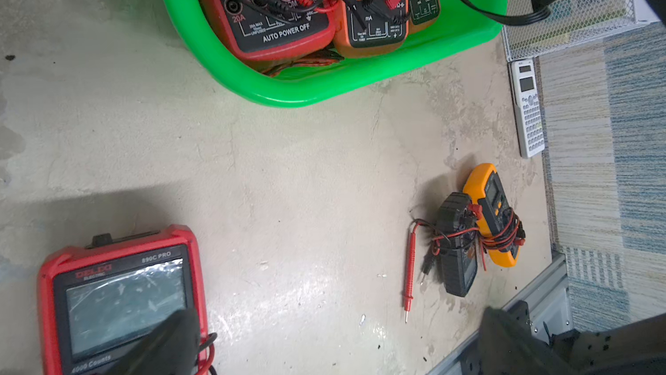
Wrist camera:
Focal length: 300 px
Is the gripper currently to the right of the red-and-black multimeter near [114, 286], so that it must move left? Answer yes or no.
yes
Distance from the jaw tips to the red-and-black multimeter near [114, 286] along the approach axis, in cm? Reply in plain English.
In the gripper's forward direction, the gap from the tips to the red-and-black multimeter near [114, 286] measures 5.9 centimeters.
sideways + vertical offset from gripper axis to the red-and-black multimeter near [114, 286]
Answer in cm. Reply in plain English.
The in-plane displacement from the gripper axis to the red-and-black multimeter near [114, 286] amounts to 13.1 centimeters left and 5.3 centimeters down.
